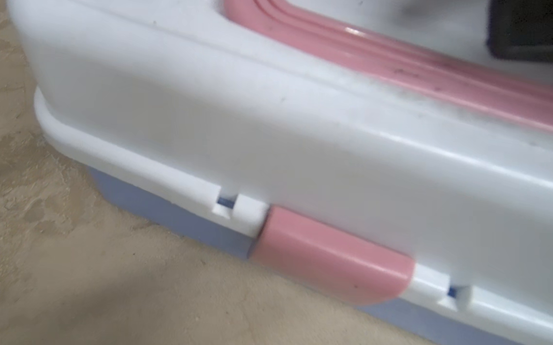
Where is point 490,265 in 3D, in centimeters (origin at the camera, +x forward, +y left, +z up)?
(11.2, -6.0, -2.6)

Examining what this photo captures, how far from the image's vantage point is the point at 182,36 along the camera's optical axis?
0.287 feet

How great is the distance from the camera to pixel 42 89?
0.103 m

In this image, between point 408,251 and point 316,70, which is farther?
point 408,251

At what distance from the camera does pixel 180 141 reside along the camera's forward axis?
0.341 ft

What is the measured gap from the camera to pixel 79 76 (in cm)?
9.3

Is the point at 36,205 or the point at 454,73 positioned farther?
the point at 36,205

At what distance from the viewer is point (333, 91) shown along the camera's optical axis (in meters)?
0.091

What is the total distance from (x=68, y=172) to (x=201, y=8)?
0.155 metres

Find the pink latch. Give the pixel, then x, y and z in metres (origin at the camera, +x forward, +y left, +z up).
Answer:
(333,254), at (0.114, -0.018, -0.026)

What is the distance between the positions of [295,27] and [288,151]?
3.6cm

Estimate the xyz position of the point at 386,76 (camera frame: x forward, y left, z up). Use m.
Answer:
(0.099, -0.027, 0.023)

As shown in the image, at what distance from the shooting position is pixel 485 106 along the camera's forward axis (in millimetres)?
101

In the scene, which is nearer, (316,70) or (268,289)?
(316,70)

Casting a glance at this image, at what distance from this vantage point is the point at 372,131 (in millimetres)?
91

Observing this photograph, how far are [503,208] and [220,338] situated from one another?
0.134 m

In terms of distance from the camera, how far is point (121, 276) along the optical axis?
16.9cm

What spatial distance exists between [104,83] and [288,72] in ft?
0.180
